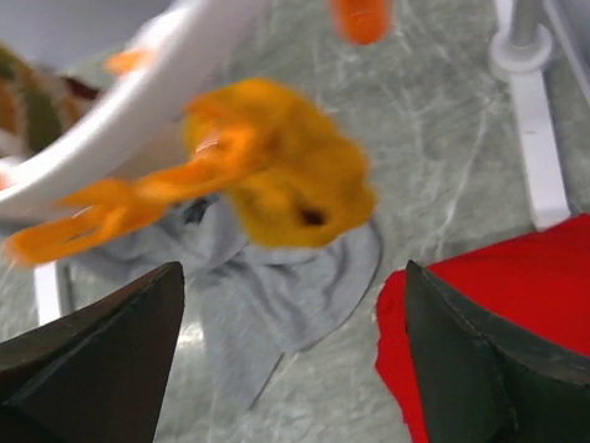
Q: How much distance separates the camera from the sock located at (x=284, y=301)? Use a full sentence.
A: The distance from the camera to the sock located at (x=284, y=301) is 50.0 cm.
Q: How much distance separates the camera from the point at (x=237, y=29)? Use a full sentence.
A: The distance from the camera to the point at (x=237, y=29) is 9.5 cm.
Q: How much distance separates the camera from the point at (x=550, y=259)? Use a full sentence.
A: The distance from the camera to the point at (x=550, y=259) is 40.2 cm.
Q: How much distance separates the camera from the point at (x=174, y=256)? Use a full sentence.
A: The distance from the camera to the point at (x=174, y=256) is 48.9 cm.
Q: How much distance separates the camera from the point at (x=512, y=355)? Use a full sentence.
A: The distance from the camera to the point at (x=512, y=355) is 7.8 cm.
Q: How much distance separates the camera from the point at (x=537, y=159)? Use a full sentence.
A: The distance from the camera to the point at (x=537, y=159) is 45.5 cm.
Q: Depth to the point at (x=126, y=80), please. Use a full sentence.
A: From where the picture was taken, the point at (x=126, y=80) is about 9.3 cm away.
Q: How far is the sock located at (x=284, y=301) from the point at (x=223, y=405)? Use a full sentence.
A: The distance from the sock located at (x=284, y=301) to the point at (x=223, y=405) is 12.9 cm.
